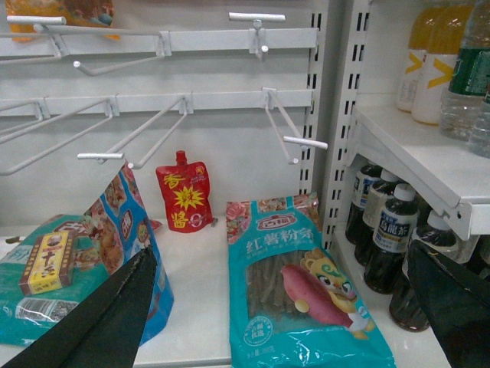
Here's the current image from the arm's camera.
How far in front of the tool tip does the cartoon sweet potato @ [302, 291] sit along the gripper's axis, ignoring sideways offset?
a) 58.2 cm
b) 23.3 cm
c) 36.8 cm
b
How far should the fingers shift up or down, in the wrist frame, to be in line with the cartoon sweet potato @ [302, 291]?
a) 28.0 cm up
b) 28.0 cm down
b
Give me the side offset to the cartoon sweet potato @ [302, 291], measured from the fingertips.
a) 6.8 cm to the left
b) 6.8 cm to the right
b
